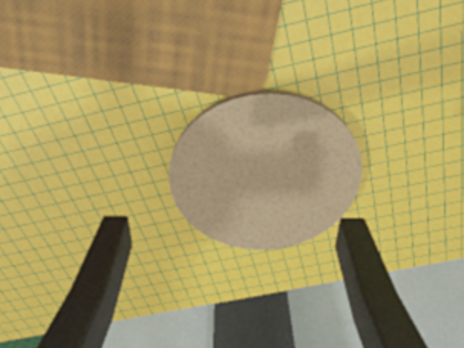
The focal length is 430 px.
the coaster at pixel (265, 170) L/R of the gripper = Right
left or right from the jaws to the surface at (325, 57) = Right
fingertip approach distance the coaster at pixel (265, 170) = 6.1 centimetres
remaining stroke from the jaw tips to the surface at (325, 57) = 7.1 centimetres
